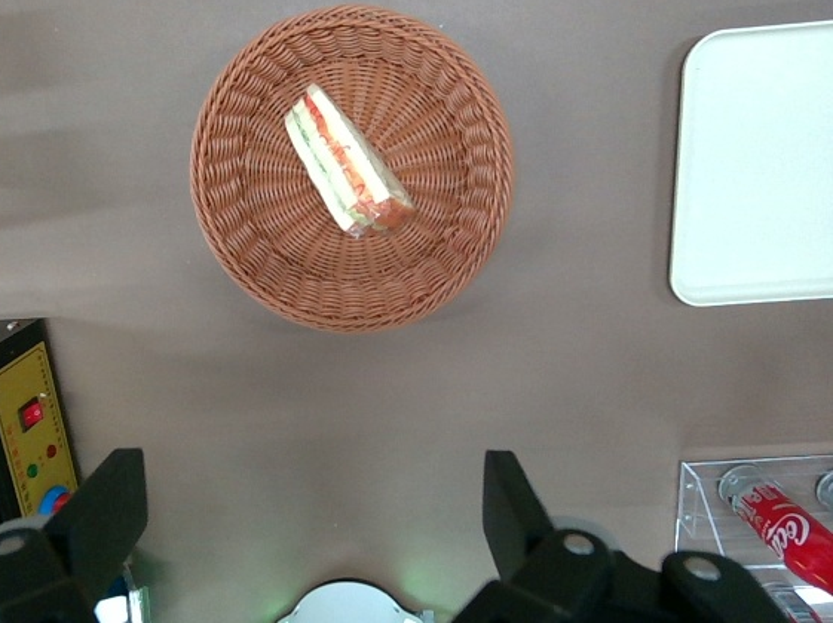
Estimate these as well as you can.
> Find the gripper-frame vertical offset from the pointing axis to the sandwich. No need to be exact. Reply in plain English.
About 0.09 m up.
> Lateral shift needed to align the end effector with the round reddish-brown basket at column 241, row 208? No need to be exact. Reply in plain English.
Best guess: 0.10 m to the left.
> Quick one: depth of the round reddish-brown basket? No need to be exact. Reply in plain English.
Its depth is about 0.57 m.
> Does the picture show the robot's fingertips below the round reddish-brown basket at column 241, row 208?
Yes.
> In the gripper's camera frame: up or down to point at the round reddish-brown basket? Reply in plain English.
Head up to aim at the round reddish-brown basket.
